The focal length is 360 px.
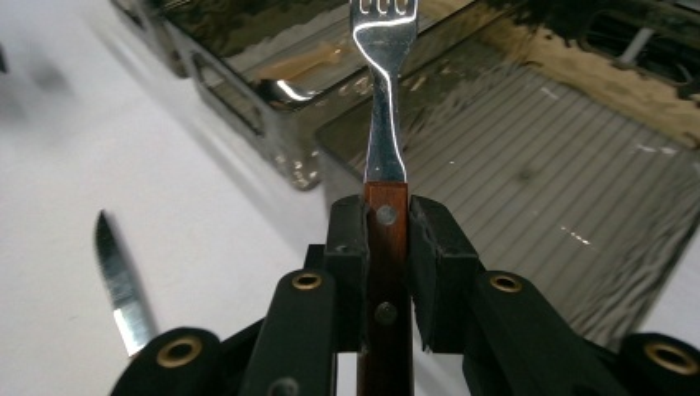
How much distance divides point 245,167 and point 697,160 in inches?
13.11

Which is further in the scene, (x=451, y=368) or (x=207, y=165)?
(x=207, y=165)

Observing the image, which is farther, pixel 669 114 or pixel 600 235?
pixel 669 114

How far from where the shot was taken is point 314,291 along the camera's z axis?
0.215 ft

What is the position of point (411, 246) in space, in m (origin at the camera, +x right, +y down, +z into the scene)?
(0.015, 0.012, 0.086)

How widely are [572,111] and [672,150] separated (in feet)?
0.245

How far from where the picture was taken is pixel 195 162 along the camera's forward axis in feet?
0.892

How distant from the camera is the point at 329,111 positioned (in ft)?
0.697

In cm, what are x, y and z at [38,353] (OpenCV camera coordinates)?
(-17.1, 8.6, 19.6)

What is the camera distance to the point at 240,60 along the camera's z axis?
341 mm

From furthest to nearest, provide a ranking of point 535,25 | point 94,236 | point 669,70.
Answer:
point 535,25 → point 669,70 → point 94,236

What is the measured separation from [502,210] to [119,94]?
1.097ft

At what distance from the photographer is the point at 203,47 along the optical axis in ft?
0.755

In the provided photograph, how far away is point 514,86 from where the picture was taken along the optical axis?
31.4 centimetres

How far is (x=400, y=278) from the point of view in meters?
0.085

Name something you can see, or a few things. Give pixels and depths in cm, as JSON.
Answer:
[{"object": "fork", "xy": [383, 99], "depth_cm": 9.1}]

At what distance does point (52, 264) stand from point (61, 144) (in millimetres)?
113

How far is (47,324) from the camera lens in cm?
20.5
